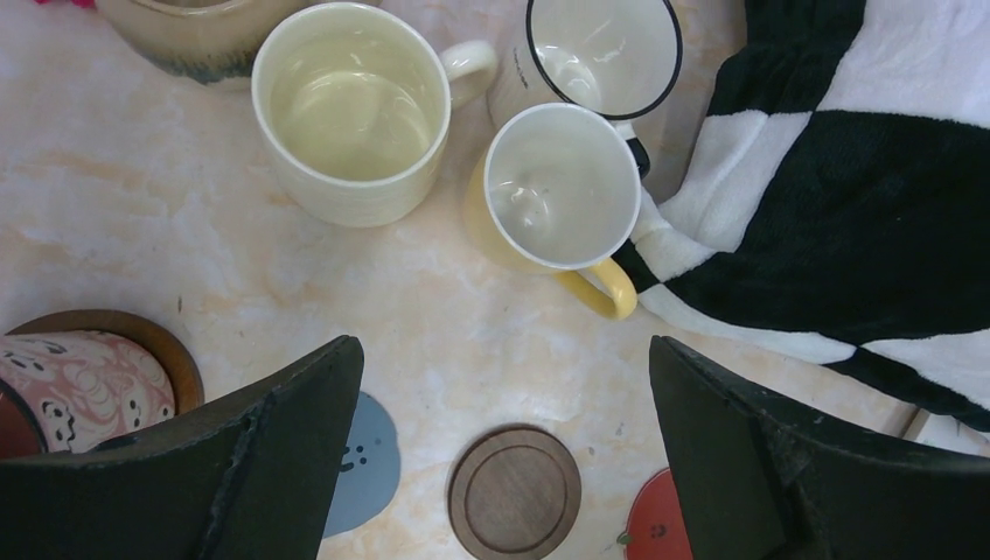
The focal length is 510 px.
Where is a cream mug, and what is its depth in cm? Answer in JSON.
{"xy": [555, 191], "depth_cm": 32.6}
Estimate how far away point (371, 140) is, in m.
0.32
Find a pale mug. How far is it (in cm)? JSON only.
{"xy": [592, 53], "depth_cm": 33.2}
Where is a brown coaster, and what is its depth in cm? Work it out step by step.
Pixel: (514, 495)
Opposite edges: (448, 492), (580, 492)
Size in pixels = 580 − 448 = 132 px
Real size ≈ 8.9 cm
Depth = focal length × real size ÷ size in pixels = 510 × 8.9 ÷ 132 = 34.4 cm
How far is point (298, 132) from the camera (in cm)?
30.6
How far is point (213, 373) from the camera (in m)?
0.29
